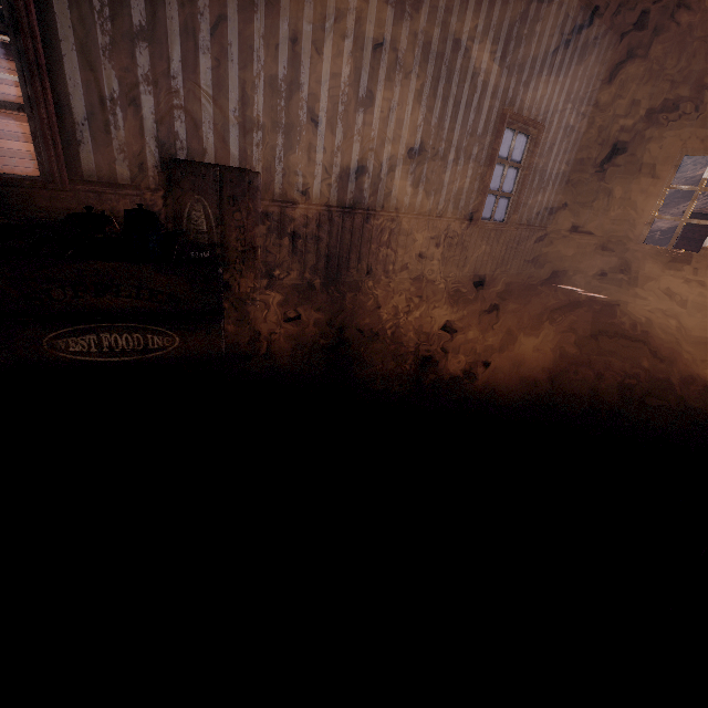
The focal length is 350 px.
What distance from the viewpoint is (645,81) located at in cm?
545

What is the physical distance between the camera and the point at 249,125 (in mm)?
3195

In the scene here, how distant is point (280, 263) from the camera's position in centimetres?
389

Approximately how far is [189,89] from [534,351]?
3.62 meters

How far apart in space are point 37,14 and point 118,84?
1.60 feet

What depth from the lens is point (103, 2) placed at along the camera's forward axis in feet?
7.84

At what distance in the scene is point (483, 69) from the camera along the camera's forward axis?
14.5 ft

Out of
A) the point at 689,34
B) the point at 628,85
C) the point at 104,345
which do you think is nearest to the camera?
the point at 104,345

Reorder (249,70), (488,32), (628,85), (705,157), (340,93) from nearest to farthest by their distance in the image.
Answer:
(249,70) → (340,93) → (488,32) → (628,85) → (705,157)

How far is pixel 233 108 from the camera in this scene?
10.1 feet

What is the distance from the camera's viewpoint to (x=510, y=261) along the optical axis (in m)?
6.50

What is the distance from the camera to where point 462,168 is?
4910mm

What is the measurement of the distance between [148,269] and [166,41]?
6.87ft

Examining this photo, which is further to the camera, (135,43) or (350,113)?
(350,113)

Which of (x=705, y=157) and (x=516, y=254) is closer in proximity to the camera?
(x=516, y=254)

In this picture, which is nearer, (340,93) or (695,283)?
(340,93)

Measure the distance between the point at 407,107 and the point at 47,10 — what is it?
10.4 feet

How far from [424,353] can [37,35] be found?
3290 mm

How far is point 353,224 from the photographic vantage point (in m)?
4.22

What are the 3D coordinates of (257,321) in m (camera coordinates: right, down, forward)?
(-0.80, -0.27, 2.92)

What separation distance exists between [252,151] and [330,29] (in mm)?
1304

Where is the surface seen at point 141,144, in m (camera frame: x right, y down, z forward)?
(-1.69, -1.67, 2.81)

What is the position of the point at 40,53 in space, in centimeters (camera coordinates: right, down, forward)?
(-201, -193, 227)
